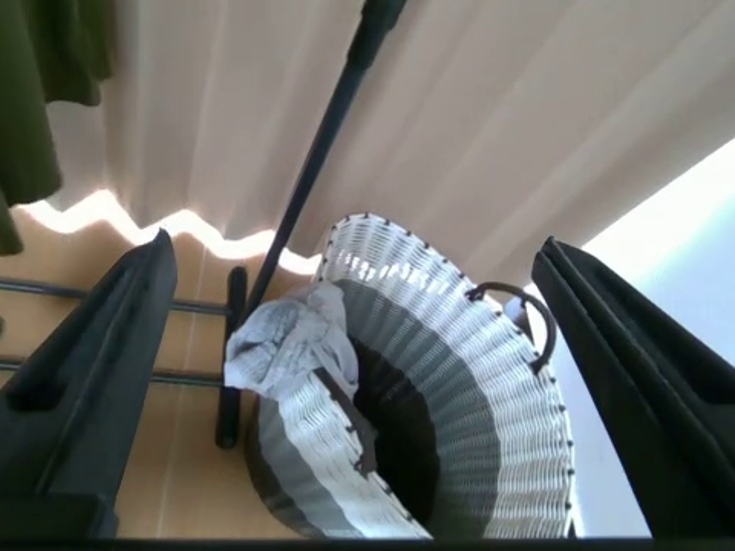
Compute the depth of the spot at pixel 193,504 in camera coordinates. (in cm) About 84.0 centimeters.
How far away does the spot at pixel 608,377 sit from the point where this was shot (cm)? About 12.8 centimeters.
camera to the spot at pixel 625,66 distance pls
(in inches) About 32.0 inches.
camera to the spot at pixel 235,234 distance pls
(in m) About 1.073 meters.
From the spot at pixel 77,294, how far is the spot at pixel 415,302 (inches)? About 24.7 inches.
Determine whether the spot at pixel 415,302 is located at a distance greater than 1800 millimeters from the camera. No.
